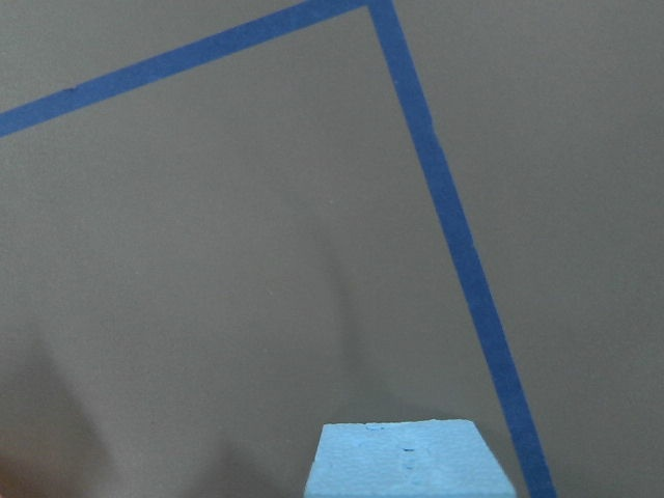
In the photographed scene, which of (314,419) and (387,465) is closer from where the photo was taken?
(387,465)

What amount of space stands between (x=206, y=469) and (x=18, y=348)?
0.316 ft

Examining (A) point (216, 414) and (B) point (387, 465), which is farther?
(A) point (216, 414)

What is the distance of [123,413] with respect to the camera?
202 mm

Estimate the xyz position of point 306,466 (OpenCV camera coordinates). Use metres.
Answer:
(-0.010, 0.087, 0.195)

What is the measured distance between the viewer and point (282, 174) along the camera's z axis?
0.647 ft

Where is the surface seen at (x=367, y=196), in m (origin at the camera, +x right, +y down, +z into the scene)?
(0.014, -0.022, 0.194)

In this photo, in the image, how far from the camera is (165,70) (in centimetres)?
20.2

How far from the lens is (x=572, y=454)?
18.7 cm

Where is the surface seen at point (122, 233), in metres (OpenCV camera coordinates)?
(-0.088, -0.007, 0.202)

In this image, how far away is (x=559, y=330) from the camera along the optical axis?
0.188 meters

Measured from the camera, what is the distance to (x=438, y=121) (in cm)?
19.3

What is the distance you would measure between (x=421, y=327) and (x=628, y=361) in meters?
0.080

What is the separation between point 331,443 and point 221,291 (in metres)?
0.074

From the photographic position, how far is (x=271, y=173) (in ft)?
0.648

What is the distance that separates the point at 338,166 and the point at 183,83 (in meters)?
0.074

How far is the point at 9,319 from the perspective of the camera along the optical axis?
206 millimetres

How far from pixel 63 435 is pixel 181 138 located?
0.443 feet

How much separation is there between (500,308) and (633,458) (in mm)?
76

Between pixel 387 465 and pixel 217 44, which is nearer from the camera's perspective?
pixel 387 465

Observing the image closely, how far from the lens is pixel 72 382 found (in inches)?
8.01
